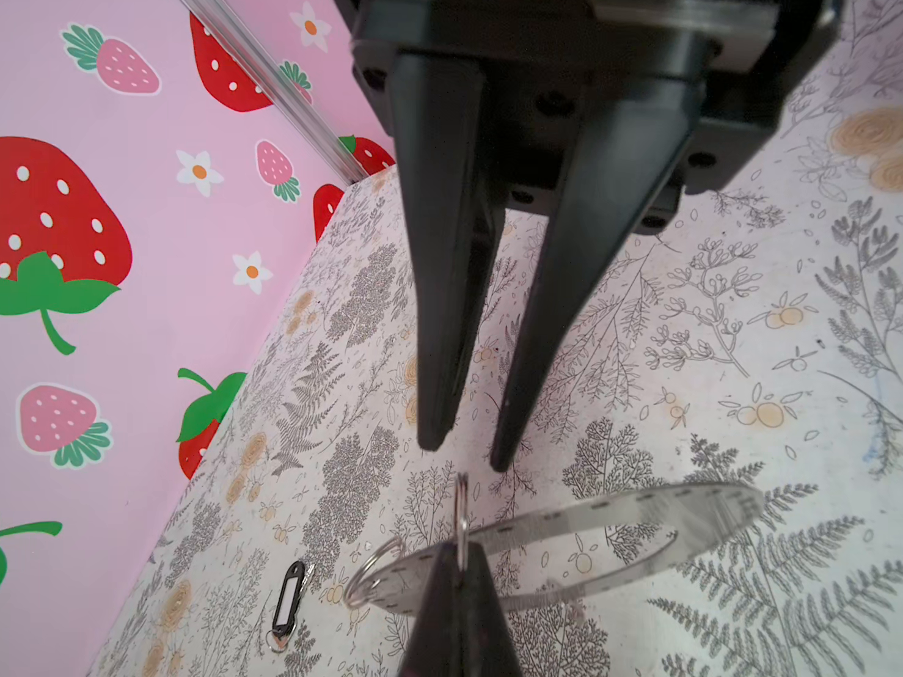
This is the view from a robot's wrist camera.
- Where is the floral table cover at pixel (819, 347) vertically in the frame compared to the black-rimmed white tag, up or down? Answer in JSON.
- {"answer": "up"}
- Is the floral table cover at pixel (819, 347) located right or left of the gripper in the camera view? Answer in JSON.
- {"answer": "right"}
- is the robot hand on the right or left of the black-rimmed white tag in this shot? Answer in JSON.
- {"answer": "right"}
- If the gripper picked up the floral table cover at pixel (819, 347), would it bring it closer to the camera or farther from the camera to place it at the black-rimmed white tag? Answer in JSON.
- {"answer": "farther"}
